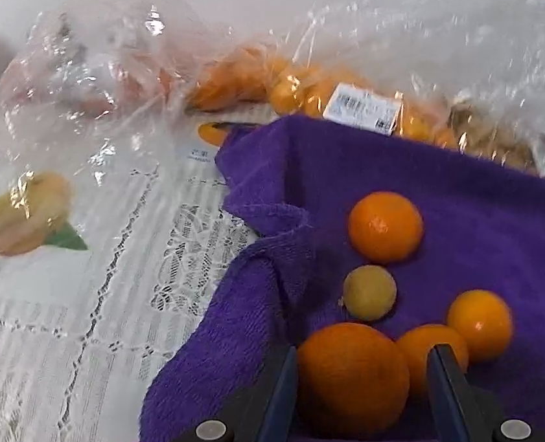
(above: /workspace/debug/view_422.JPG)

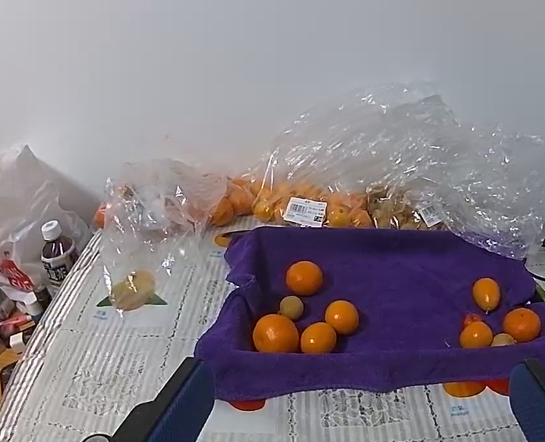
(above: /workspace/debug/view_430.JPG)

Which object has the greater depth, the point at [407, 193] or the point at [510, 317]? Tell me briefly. the point at [407, 193]
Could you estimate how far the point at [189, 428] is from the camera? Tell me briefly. The point at [189, 428] sits about 9.5 centimeters away.
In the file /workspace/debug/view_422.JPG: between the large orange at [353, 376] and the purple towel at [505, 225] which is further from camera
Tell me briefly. The purple towel is farther.
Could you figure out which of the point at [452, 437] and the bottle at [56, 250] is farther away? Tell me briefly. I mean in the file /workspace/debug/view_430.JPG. Farther: the bottle at [56, 250]
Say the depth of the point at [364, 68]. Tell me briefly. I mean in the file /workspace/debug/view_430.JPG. The camera is 57.0 centimeters from the point at [364, 68].
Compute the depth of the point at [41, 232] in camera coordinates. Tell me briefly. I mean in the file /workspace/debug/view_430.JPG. I'd say 55.7 centimeters.
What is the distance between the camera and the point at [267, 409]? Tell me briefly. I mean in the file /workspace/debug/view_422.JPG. The depth is 8.3 centimeters.
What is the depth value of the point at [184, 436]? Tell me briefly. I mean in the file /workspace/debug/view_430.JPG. About 9.2 centimeters.
